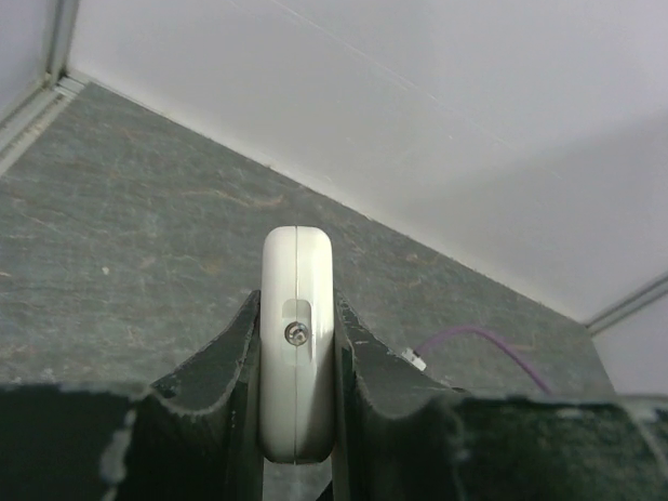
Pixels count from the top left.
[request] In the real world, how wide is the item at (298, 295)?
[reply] ~16 mm.
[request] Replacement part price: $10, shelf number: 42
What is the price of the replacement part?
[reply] $10
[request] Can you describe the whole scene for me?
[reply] A rounded white piece with a screw in it sits between dark gripper parts in the foreground. Behind it is a grey-green surface with brownish streaks, bordered by plain white walls.
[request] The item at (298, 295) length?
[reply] ~53 mm.
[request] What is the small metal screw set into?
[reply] The screw is set into the rounded white piece in the foreground.
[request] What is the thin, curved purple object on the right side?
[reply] A purple cable or cord
